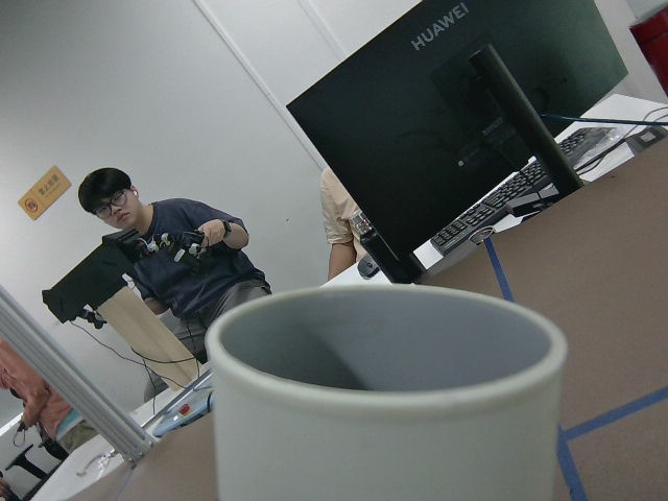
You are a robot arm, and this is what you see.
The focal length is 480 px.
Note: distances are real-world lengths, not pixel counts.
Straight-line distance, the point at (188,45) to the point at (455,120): 220 centimeters.
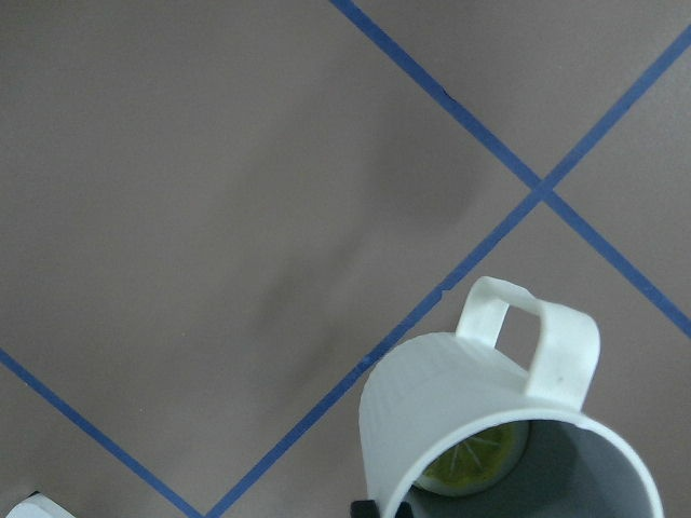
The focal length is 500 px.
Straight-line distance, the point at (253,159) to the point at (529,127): 20 centimeters.
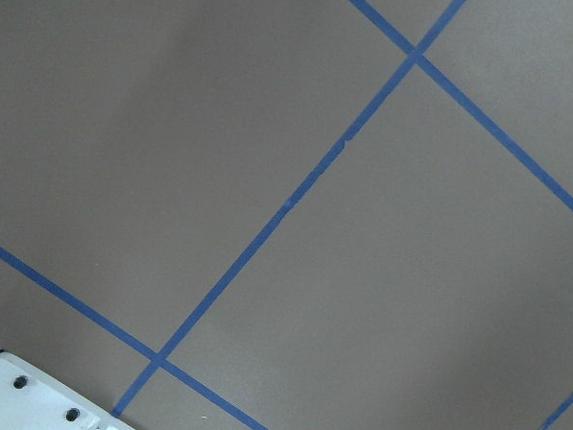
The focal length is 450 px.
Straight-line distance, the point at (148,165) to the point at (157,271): 10 centimeters.
